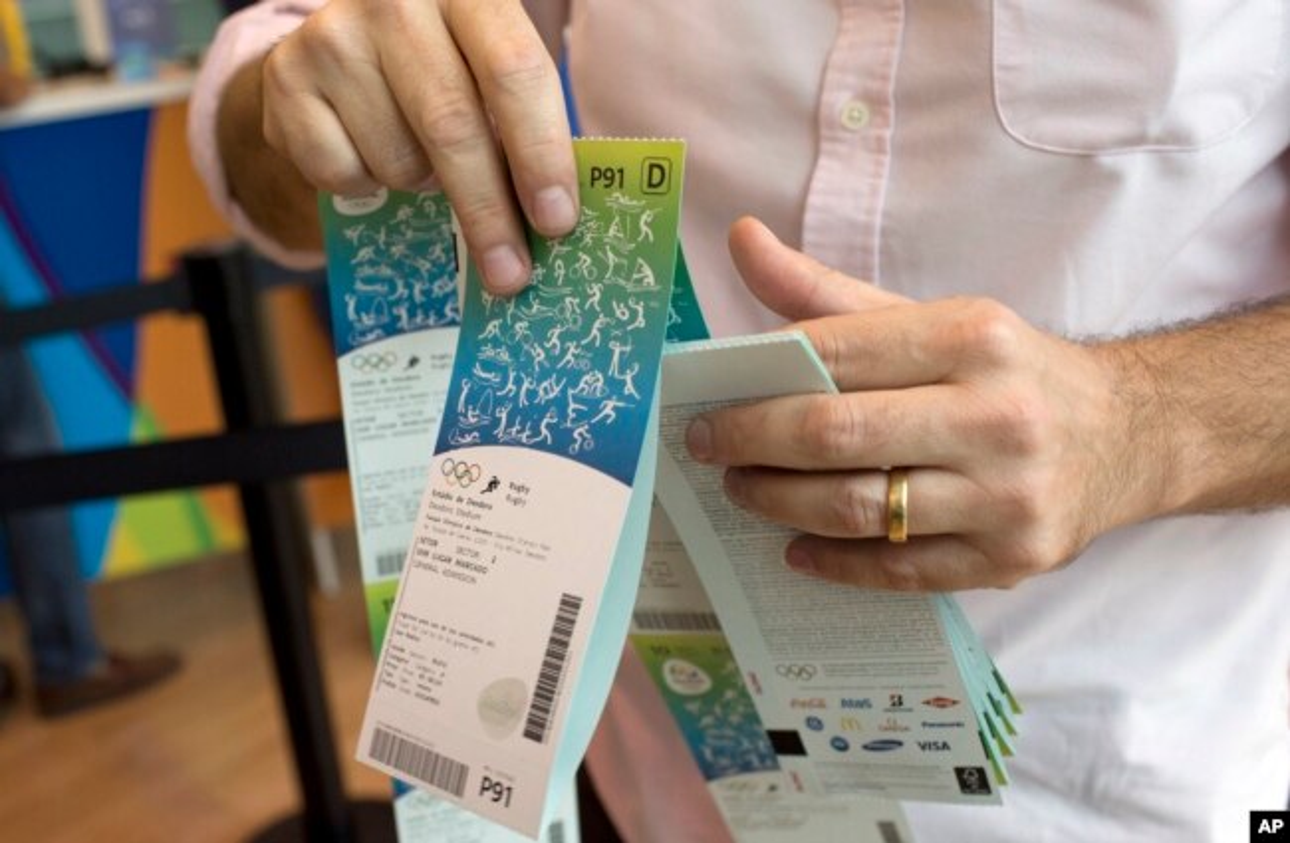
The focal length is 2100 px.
Can u tell how long the dark shoe @ (106, 683) is

0.27m.

